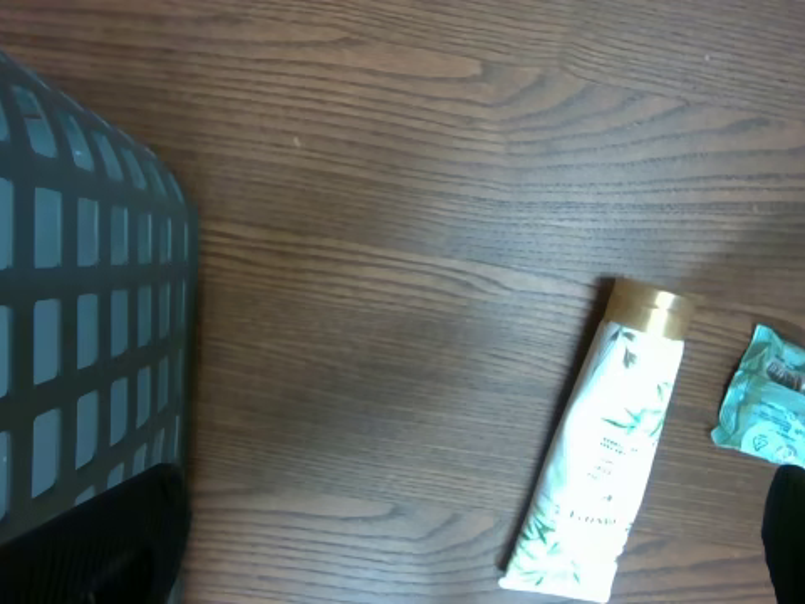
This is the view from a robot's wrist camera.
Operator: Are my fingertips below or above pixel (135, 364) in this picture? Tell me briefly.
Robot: In the picture, the fingertips are below pixel (135, 364).
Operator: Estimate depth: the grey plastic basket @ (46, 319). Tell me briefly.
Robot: Somewhere near 171 millimeters.
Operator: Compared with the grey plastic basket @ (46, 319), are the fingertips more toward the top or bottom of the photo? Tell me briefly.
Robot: The fingertips are nearer the bottom of the photo than the grey plastic basket @ (46, 319).
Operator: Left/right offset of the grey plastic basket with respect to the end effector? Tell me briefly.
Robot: Probably 134 millimeters to the left.
